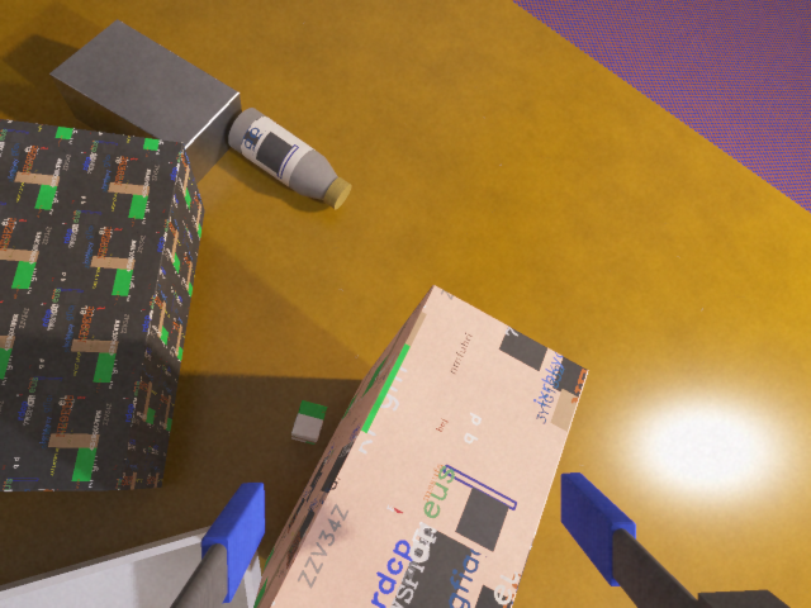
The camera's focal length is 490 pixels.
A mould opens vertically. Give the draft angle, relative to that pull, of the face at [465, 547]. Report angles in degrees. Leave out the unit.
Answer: 90
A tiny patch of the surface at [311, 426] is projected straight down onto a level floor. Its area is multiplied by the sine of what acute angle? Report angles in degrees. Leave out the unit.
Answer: 90
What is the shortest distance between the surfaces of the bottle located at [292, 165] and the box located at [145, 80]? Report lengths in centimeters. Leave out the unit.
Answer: 0.6
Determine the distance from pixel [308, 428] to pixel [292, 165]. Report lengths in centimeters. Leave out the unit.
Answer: 25.2
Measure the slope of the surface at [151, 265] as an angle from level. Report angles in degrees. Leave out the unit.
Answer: 0
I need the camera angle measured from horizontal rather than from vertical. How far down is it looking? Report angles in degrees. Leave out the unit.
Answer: 67
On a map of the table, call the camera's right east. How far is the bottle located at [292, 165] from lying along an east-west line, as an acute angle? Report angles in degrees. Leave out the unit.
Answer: 33
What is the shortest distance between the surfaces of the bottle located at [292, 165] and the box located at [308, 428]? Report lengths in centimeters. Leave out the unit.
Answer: 19.8
